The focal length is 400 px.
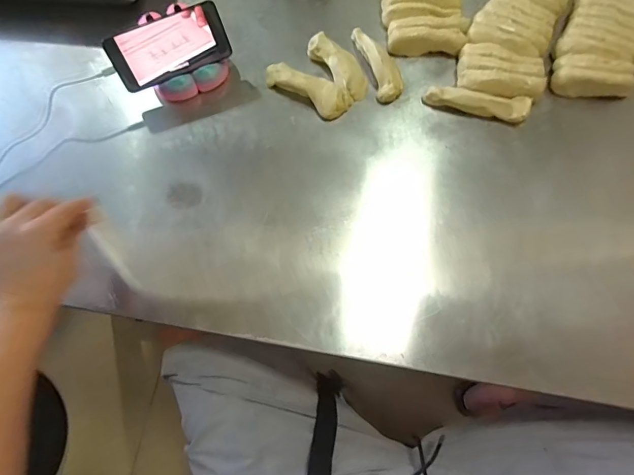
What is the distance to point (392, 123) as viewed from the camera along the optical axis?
0.60 metres

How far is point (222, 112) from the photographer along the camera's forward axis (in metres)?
0.60

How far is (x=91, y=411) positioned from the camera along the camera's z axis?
3.623ft

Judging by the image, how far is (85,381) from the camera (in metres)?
1.13

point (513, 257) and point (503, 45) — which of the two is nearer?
point (513, 257)

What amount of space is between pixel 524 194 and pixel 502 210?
0.138 feet

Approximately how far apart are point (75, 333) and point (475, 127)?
1170mm

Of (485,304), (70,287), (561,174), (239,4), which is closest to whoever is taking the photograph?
(70,287)

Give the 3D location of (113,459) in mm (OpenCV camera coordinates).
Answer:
(-545, 595, 1063)

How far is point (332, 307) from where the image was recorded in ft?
1.64

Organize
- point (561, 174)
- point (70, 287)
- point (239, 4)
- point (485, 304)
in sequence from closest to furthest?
point (70, 287), point (485, 304), point (561, 174), point (239, 4)

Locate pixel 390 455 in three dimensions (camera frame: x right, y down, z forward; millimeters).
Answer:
(101, 301, 547)

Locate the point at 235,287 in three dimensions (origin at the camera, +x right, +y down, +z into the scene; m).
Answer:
(-0.104, 0.065, 0.507)

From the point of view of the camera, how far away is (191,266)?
1.666ft

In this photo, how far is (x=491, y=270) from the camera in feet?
1.71

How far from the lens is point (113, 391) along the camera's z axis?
44.14 inches

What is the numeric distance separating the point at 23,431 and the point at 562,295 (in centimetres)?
62.0

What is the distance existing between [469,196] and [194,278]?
38.6 cm

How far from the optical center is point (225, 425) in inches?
20.84

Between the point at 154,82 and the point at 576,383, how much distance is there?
68.9 cm

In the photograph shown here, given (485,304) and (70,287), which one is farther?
(485,304)

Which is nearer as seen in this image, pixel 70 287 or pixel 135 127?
pixel 70 287

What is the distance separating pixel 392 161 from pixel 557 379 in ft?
1.13
